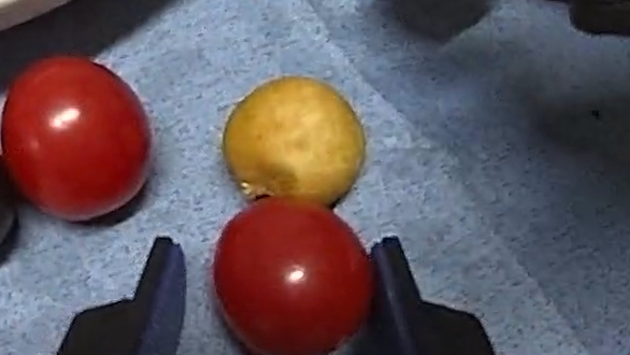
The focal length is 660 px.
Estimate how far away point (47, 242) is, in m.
0.131
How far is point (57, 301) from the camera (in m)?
0.123
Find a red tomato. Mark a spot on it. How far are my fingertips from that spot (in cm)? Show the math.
Where the fingertips would meet: at (272, 257), depth ≈ 13.1 cm
Red tomato: at (72, 128), depth ≈ 11.9 cm
Forward = object depth − fingertip depth = 11.9 − 13.1 = -1.2 cm
Right of the fingertips ≈ -3.7 cm
Down from the fingertips ≈ -2.7 cm
Total distance = √(forward² + right² + down²) = √((-1.2)² + (-3.7)² + (-2.7)²) = 4.7 cm
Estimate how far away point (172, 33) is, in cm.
16.4
